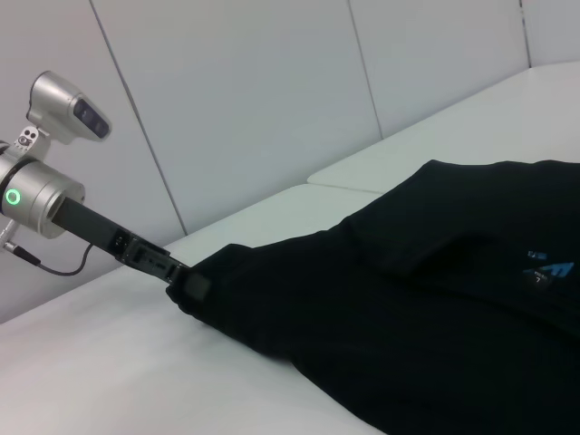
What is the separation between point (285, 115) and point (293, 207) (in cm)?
18.7

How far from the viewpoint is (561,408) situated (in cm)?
29.6

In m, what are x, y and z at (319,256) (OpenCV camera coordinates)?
(0.025, 0.039, 0.570)

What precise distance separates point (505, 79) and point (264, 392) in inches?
37.03

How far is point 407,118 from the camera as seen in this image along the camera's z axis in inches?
39.91

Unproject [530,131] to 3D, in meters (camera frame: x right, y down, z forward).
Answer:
(0.323, -0.120, 0.761)

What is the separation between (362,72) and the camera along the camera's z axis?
0.949 m

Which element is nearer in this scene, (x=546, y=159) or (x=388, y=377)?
(x=388, y=377)

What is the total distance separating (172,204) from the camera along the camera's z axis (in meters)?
0.817

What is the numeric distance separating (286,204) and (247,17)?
288 millimetres

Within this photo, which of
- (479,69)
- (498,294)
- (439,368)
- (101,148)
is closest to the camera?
(439,368)

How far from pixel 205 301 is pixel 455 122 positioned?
589 mm

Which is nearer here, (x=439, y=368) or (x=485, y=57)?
(x=439, y=368)

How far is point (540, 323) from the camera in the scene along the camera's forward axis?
36.9cm

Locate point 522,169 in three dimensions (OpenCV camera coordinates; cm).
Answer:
(26.0, -5.6, 63.3)

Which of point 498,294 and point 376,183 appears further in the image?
point 376,183

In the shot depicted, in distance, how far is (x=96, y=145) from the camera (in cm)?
75.3

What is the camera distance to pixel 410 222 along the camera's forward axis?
0.591 m

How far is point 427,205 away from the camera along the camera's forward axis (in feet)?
2.049

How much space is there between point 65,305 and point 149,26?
0.391 meters

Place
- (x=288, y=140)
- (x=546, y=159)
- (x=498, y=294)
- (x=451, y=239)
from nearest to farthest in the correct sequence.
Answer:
(x=498, y=294) < (x=451, y=239) < (x=546, y=159) < (x=288, y=140)

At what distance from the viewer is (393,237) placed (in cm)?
56.8

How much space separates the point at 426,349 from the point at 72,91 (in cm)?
40.5
